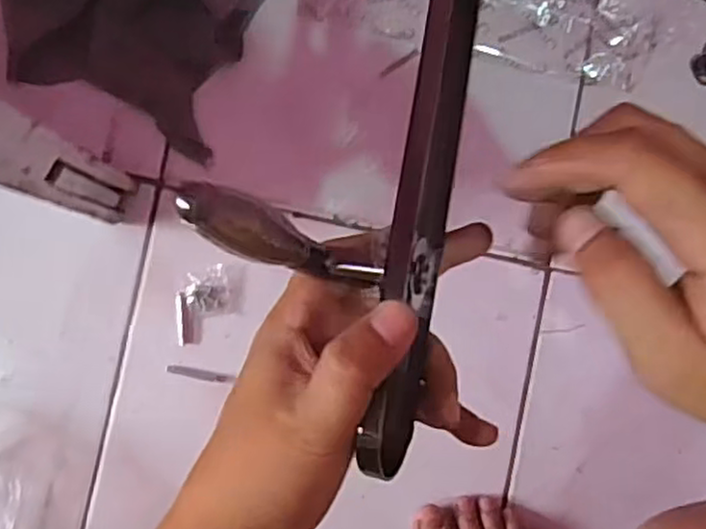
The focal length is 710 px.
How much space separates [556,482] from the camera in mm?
536

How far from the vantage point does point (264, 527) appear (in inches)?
10.47

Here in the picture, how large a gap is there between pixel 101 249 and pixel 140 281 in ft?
0.121

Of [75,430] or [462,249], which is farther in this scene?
[75,430]

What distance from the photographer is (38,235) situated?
52.6cm

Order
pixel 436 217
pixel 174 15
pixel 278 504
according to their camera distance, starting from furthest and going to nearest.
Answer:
1. pixel 174 15
2. pixel 436 217
3. pixel 278 504

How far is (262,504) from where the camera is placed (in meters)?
0.263

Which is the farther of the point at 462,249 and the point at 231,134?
the point at 231,134

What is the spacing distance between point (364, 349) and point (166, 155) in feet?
1.102

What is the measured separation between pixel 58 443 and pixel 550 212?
16.43 inches

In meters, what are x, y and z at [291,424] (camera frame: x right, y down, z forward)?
(-0.022, 0.058, 0.259)

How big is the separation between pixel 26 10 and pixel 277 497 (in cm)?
41.3

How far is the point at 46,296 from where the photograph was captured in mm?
527

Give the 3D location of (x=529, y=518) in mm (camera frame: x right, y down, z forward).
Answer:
(132, 189, 519)

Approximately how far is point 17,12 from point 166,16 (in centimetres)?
10.4

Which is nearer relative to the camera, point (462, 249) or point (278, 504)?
point (278, 504)

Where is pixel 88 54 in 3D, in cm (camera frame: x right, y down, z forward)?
(-18.8, -15.0, 51.4)

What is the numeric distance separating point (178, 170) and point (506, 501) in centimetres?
34.8

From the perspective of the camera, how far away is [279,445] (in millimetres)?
260

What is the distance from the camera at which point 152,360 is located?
0.522m

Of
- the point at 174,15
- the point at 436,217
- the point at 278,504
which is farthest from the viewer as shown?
the point at 174,15

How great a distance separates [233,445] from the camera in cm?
27.1

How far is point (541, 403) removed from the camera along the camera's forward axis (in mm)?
553
